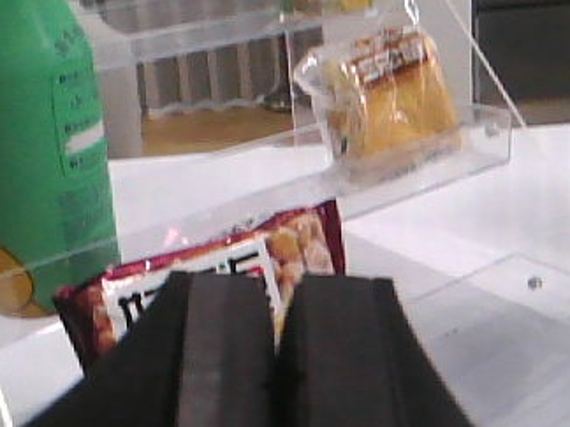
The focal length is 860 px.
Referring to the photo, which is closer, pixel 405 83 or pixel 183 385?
pixel 183 385

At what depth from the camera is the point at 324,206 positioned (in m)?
0.43

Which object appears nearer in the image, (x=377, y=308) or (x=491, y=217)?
(x=377, y=308)

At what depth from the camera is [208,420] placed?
86mm

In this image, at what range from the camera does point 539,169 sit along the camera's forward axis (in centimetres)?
81.7

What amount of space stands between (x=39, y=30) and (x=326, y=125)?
21.8cm

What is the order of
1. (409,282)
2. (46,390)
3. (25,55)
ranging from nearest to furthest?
(25,55) < (46,390) < (409,282)

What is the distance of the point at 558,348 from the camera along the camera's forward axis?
0.52m

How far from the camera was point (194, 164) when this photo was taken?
91.2cm

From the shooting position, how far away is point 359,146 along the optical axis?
492 mm

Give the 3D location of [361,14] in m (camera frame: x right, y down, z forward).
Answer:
(0.049, -0.128, 0.547)

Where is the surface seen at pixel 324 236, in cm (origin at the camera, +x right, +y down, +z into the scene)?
(1.9, 1.1, 41.7)

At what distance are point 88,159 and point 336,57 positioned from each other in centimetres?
17.8

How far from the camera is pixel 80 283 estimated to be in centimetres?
38.2

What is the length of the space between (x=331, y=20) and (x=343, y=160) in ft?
0.34

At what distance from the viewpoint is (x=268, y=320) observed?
10.8 centimetres

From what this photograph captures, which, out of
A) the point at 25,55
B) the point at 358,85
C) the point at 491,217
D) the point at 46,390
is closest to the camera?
the point at 25,55

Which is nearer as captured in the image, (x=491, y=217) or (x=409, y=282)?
(x=409, y=282)

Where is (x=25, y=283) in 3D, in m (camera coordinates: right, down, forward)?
(-0.113, 0.030, 0.381)

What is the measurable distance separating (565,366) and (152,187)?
0.47 m

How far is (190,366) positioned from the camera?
0.10 metres

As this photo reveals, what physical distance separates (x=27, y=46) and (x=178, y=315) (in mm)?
274

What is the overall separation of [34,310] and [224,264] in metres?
0.09
